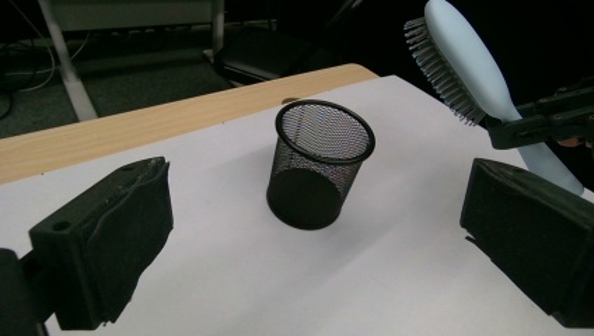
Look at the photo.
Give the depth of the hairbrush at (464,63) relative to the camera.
~0.241 metres
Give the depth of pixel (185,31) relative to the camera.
~2.020 metres
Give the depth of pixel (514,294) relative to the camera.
~0.298 metres
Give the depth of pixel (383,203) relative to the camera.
~0.354 metres
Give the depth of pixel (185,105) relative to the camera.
~0.450 metres
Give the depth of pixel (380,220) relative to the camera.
~0.335 metres
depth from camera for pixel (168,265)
~0.255 metres
